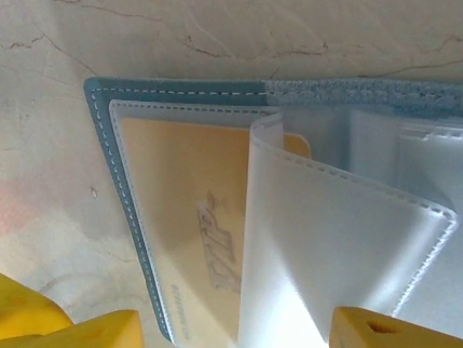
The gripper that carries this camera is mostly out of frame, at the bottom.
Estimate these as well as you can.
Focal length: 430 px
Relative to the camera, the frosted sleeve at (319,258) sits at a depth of 9 centimetres.
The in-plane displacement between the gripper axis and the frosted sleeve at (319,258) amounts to 2 centimetres to the right and 2 centimetres up.
